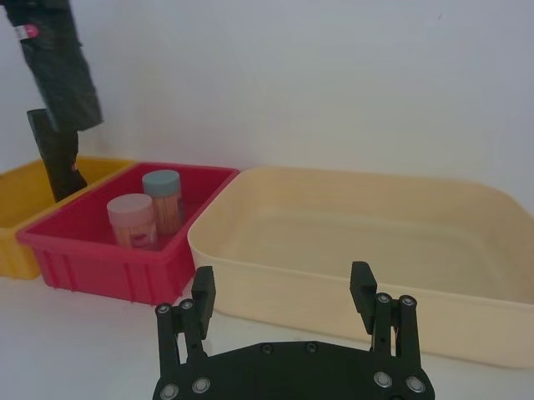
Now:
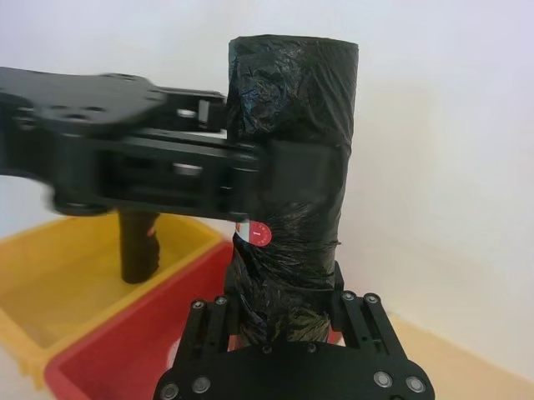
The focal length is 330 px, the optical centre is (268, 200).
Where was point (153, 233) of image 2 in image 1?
[77, 169]
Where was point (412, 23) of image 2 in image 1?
out of view
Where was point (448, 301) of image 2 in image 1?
[298, 138]
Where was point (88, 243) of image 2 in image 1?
[21, 201]
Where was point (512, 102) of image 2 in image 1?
out of view
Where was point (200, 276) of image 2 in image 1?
[124, 186]
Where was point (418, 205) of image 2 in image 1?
[255, 76]
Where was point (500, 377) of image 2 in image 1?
[342, 174]
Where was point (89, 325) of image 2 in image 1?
[42, 213]
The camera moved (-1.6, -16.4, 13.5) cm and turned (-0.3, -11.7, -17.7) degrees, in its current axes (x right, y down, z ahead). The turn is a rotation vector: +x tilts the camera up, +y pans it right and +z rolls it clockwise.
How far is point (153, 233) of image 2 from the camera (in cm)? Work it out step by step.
Match in image 1: (77, 169)
Lens distortion: small
Corrected for the turn = (77, 169) rotated by (0.3, 11.7, 17.7) degrees = (174, 128)
Parallax in y = 128 - 233 = -105 px
Pixels from centre = 128 - 200 = -72 px
Depth = (focal length * move down - pixels from centre * move ahead) / parallax = (330 * (-16.4) - (-72) * 13.5) / (-105) = (-5412 - (-972)) / (-105) = -4440 / (-105) = 42.3 cm
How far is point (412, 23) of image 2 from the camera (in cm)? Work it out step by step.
Match in image 1: out of view, so can't triangulate
Depth by eye ≈ 26.2 cm
